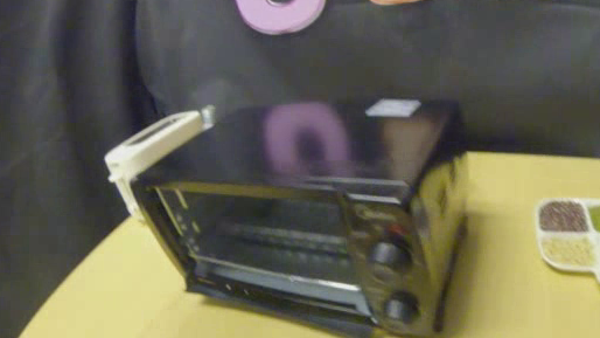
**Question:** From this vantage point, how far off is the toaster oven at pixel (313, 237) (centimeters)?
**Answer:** Roughly 48.0 centimeters

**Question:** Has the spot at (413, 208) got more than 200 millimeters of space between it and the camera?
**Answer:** Yes

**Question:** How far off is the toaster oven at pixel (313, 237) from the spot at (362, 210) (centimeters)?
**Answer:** Roughly 22.8 centimeters

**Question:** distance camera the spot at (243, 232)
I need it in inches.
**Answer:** Roughly 20.4 inches

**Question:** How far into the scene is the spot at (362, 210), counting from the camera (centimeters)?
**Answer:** Roughly 26.3 centimeters

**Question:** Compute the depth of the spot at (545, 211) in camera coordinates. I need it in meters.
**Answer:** Roughly 0.436 meters

